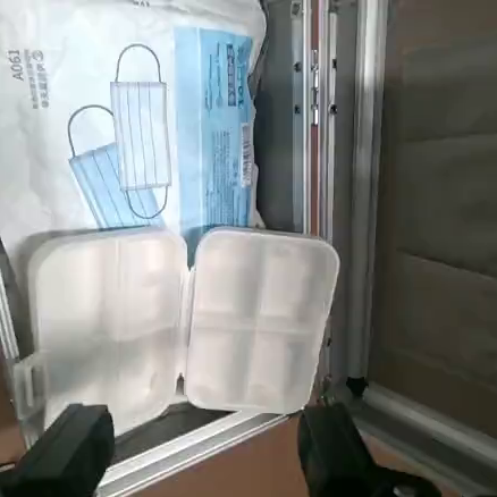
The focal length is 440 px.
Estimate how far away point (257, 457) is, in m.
0.436
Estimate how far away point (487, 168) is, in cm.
19.0
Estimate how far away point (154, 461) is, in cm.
23.3
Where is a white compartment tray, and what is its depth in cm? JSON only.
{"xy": [125, 320], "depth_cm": 21.6}
